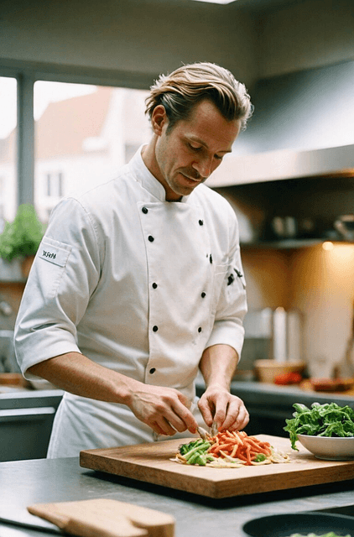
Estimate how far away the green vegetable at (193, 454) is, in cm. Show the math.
Edges: (180, 447), (209, 447)
True size ≈ 6.8 cm
Size in pixels = 209 - 180 = 29 px
Focal length ≈ 830 px
Distance from the camera = focal length · true size / size in pixels = 830 · 6.8 / 29 = 194.6 cm
